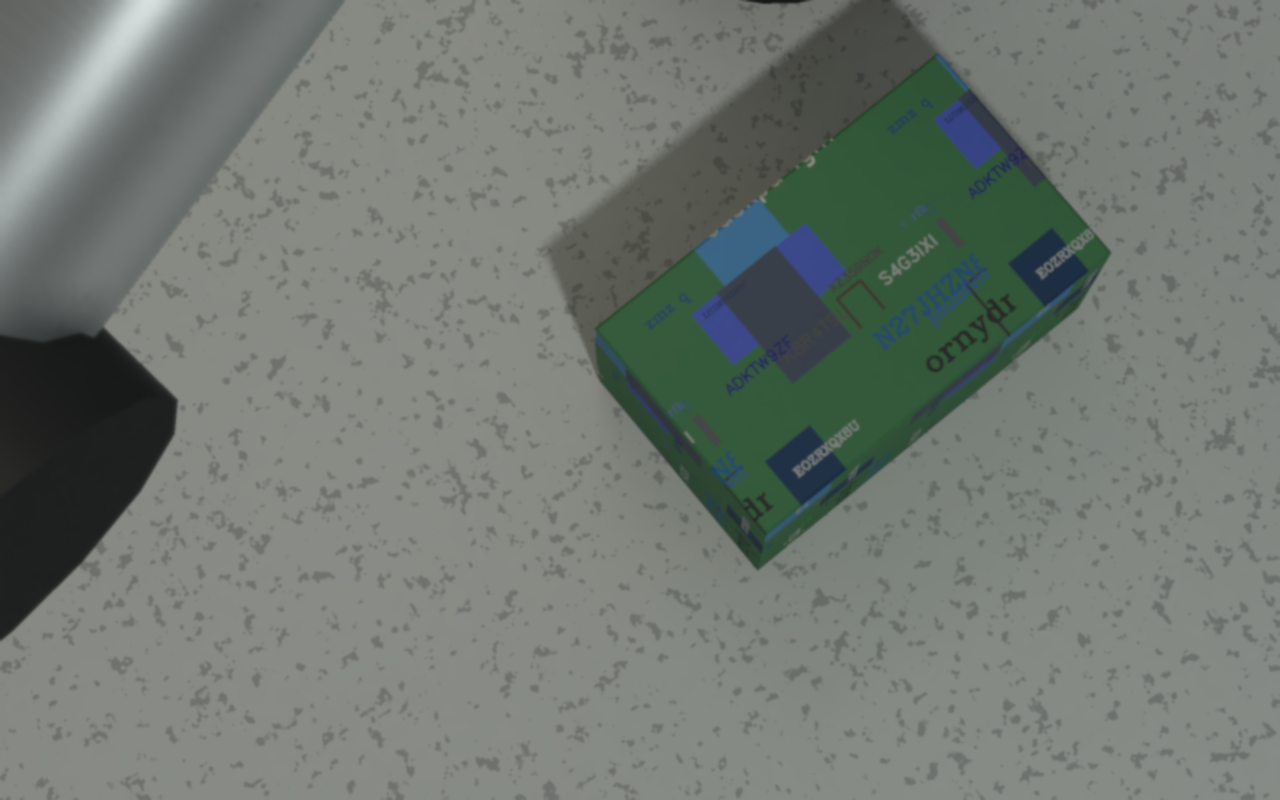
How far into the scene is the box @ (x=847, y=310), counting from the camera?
88cm
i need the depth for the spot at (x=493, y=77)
97cm
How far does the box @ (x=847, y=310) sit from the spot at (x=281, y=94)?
19cm
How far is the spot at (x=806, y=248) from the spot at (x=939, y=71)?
6cm
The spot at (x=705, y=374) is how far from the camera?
88cm
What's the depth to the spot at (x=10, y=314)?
58cm
